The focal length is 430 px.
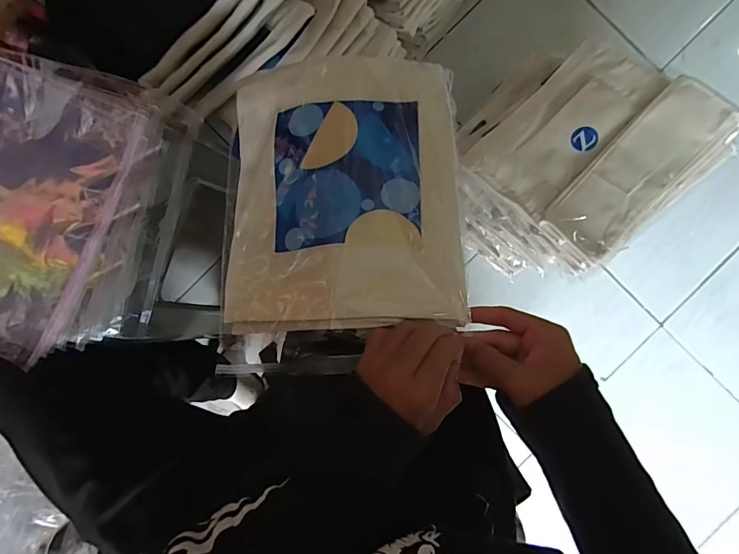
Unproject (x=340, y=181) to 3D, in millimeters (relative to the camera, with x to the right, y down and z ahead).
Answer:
(-30, -94, 418)

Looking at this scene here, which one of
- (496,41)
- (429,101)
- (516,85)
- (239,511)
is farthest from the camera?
(496,41)

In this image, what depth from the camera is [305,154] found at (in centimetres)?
43.3

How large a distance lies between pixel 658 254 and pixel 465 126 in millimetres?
563

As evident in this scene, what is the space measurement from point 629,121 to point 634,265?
44.3cm

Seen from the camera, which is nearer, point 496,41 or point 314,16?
point 314,16

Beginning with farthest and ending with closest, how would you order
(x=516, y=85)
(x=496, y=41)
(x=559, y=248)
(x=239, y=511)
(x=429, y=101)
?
(x=496, y=41) > (x=516, y=85) > (x=559, y=248) > (x=429, y=101) > (x=239, y=511)

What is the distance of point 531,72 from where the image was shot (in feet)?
2.472

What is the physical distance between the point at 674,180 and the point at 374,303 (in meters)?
0.511

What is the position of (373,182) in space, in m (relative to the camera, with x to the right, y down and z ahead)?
(0.002, -0.090, 0.405)

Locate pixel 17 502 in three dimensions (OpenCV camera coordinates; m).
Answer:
(-0.452, 0.288, 0.531)

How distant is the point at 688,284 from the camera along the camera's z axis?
1.000m

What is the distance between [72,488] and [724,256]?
124.5cm

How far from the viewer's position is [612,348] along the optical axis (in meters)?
0.983

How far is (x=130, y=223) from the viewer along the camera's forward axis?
0.448 meters

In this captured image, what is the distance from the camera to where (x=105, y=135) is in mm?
454

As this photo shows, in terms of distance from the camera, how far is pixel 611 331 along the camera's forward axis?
38.45 inches

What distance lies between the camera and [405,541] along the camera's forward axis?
0.300m

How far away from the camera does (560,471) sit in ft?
1.099

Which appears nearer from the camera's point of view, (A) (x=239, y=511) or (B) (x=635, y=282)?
(A) (x=239, y=511)

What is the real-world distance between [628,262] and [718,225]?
0.696 feet

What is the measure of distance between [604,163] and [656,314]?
52.6cm

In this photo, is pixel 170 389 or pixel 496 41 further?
pixel 496 41
